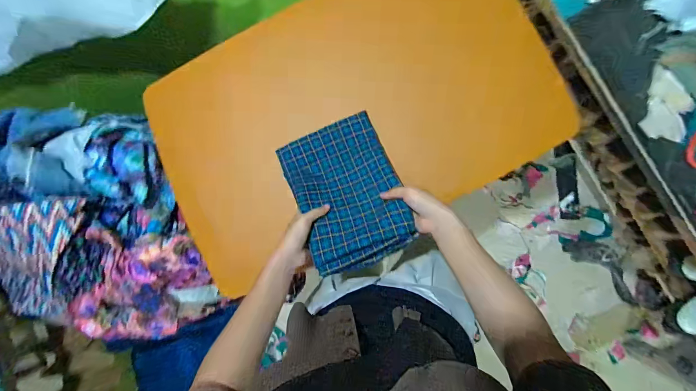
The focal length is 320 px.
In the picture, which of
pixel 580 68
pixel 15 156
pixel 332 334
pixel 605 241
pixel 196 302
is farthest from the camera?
pixel 605 241

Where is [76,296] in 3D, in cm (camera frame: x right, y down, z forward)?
(-54.4, 20.4, 63.4)

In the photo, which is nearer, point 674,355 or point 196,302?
point 196,302

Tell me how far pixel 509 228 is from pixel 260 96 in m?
1.012

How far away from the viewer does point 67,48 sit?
756 mm

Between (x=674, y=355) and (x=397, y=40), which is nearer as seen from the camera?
(x=397, y=40)

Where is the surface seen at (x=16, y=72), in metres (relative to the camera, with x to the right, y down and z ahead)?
(-0.815, -0.302, 0.777)

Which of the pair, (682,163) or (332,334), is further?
(682,163)

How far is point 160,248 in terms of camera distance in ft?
2.135

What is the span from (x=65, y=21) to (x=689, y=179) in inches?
53.55

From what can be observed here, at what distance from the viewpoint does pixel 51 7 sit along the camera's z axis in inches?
26.96

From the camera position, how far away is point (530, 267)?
1.198 m

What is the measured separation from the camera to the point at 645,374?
1119 millimetres

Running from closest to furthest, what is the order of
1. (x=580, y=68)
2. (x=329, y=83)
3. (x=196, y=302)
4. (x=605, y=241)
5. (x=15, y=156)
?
(x=15, y=156), (x=580, y=68), (x=196, y=302), (x=329, y=83), (x=605, y=241)

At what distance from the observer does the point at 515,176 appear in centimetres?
119.3

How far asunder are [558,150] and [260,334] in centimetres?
120.5

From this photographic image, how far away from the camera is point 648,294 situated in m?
1.100

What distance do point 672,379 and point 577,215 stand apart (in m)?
0.618

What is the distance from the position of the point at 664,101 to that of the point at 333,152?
66.0cm

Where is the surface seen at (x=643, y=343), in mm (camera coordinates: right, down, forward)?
(1045, 522, 1116)

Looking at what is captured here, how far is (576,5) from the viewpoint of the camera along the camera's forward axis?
671 millimetres

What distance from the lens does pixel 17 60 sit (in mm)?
759

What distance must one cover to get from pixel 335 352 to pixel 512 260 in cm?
110.9
